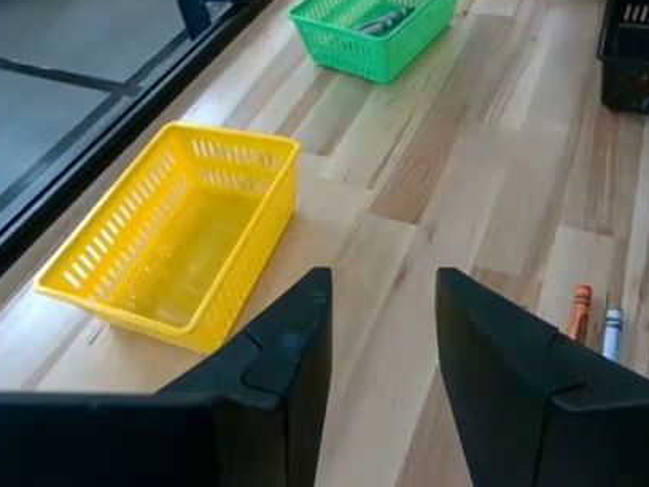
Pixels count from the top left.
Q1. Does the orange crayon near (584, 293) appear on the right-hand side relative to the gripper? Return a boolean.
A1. True

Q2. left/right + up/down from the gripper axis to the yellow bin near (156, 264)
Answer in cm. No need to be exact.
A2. 14 centimeters to the left and 11 centimeters down

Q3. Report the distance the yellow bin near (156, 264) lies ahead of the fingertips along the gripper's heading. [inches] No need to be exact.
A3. 9 inches

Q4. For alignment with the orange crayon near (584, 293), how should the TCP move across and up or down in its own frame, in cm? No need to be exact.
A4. 13 centimeters to the right and 10 centimeters down

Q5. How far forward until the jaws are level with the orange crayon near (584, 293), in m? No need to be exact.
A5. 0.17 meters

